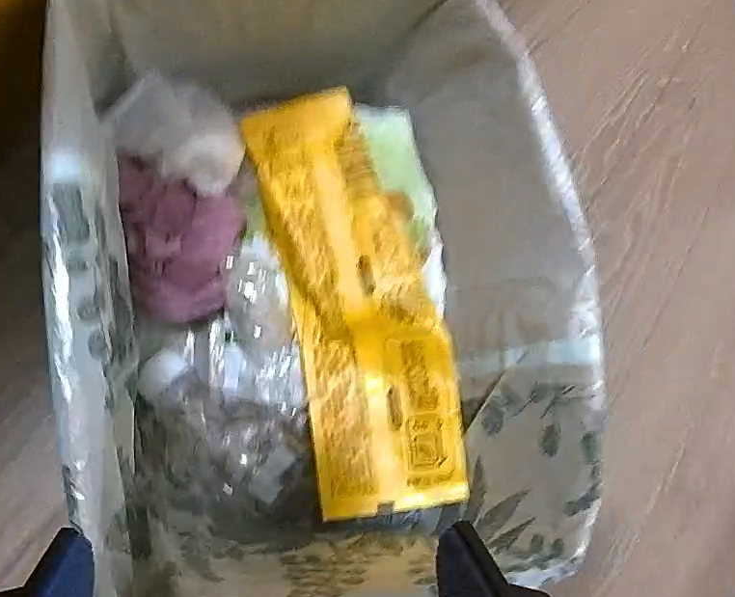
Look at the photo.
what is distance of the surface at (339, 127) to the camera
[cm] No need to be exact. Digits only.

34

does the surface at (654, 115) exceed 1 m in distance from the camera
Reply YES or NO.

NO

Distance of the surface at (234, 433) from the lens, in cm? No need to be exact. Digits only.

32

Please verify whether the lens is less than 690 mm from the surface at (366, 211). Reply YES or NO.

YES

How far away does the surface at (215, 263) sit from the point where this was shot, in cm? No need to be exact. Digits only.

31

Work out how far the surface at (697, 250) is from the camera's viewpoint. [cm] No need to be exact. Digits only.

62

